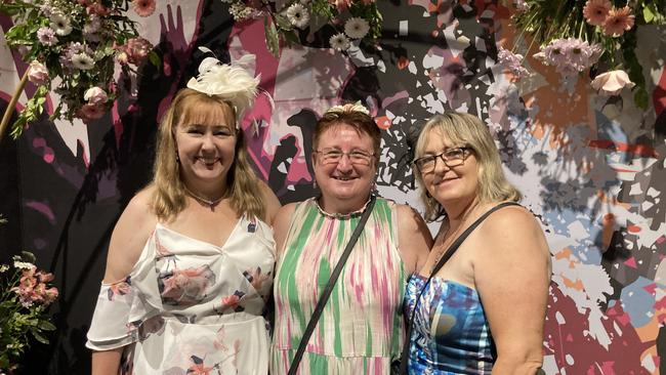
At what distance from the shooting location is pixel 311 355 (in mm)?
1851

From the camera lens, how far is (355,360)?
1829mm

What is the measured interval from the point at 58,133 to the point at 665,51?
2.66 metres

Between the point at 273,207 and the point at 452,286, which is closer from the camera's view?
the point at 452,286

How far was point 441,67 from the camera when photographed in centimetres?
243

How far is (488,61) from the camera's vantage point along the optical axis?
2.36 m

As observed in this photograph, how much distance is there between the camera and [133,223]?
1891mm

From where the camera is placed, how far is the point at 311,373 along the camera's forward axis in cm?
184

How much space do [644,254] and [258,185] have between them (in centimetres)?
150

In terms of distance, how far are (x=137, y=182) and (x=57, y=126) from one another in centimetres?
48

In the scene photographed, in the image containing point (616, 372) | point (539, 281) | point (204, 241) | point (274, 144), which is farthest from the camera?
point (274, 144)

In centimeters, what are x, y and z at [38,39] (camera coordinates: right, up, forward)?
(-114, 57, 219)

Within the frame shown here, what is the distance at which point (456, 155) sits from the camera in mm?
1636

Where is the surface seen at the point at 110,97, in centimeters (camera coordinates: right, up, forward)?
(-92, 37, 233)

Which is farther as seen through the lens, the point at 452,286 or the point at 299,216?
the point at 299,216

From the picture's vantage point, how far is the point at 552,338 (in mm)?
2326

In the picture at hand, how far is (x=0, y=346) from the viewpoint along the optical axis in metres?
2.41

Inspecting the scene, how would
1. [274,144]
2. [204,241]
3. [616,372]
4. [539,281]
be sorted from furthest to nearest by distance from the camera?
[274,144] > [616,372] > [204,241] > [539,281]

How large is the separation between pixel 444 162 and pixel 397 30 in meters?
1.03

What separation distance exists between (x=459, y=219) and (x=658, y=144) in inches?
38.3

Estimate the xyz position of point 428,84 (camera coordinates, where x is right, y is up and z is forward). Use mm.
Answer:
(415, 446, 2451)

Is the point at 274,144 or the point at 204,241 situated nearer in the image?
the point at 204,241

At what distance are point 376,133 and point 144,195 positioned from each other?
32.7 inches
